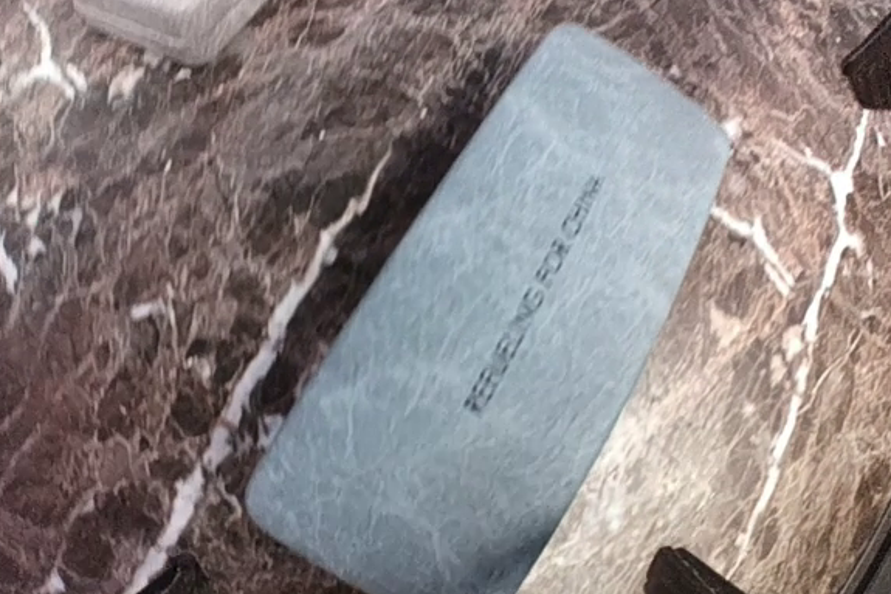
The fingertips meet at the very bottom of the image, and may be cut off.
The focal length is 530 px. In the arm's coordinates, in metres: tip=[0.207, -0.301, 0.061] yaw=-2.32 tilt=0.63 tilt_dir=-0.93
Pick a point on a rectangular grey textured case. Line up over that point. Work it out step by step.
Rectangular grey textured case: at (423, 470)
Where the gripper would land: (425, 570)
Offset right in the picture ≈ 0.000 m
Offset up in the picture ≈ 0.023 m
Picture right, in the arm's axes = (cos(yaw), sin(yaw)) = (cos(-2.32), sin(-2.32)) = (-0.681, -0.732)
Picture up, in the arm's axes = (-sin(yaw), cos(yaw)) = (0.732, -0.681)
Move = offset right * picture right + offset up * picture up = 0.000 * (-0.681, -0.732) + 0.023 * (0.732, -0.681) = (0.017, -0.016) m
Goal = tip + move = (0.207, -0.301) + (0.017, -0.016) = (0.224, -0.317) m
Distance to move = sqrt(0.017^2 + (-0.016)^2) = 0.023 m
Lined up to begin with (within 0.02 m)? 0.023 >= 0.02, so no
